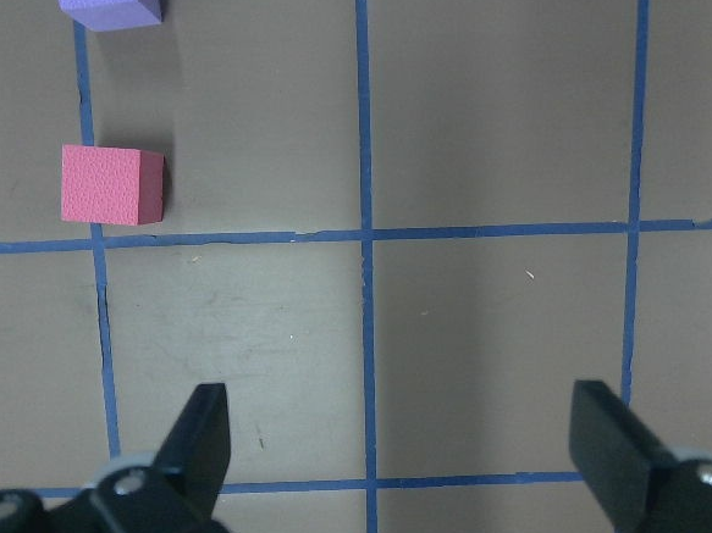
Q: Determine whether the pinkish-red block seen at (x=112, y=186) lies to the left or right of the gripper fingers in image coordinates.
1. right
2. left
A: 2
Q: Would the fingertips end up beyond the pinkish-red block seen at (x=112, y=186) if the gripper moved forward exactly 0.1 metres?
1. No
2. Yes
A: 1
